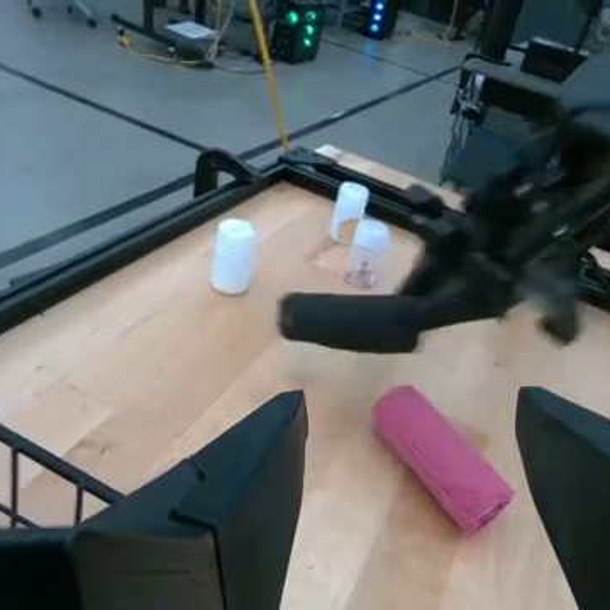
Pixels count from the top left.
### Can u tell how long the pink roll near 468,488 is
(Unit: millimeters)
approx. 107 mm

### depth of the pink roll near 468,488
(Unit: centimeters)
approx. 33.8 cm

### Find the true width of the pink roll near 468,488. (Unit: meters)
approx. 0.039 m

